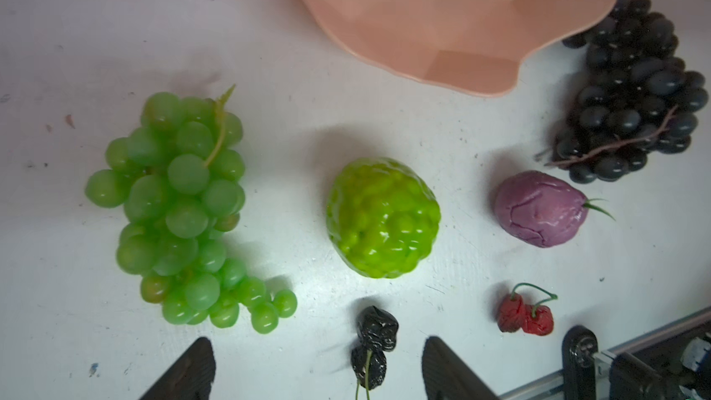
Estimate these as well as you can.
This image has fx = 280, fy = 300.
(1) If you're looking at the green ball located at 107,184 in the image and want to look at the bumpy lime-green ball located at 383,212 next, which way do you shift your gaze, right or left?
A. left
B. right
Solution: B
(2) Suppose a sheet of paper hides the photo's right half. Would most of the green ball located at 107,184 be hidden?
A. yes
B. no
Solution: B
